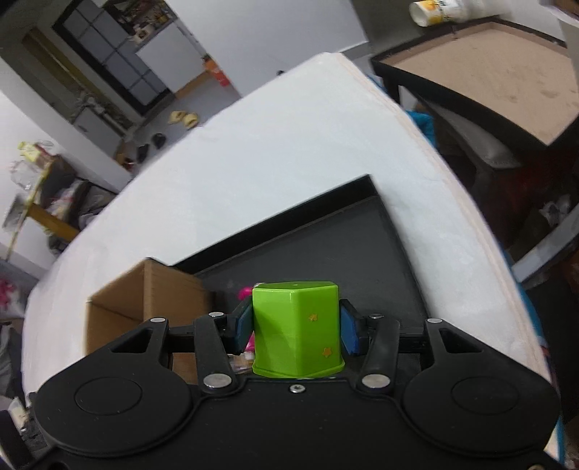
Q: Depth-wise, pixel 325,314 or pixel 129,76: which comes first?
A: pixel 325,314
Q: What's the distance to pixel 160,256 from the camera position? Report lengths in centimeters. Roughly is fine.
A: 37 centimeters
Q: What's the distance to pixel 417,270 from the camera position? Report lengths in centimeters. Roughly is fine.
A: 20 centimeters
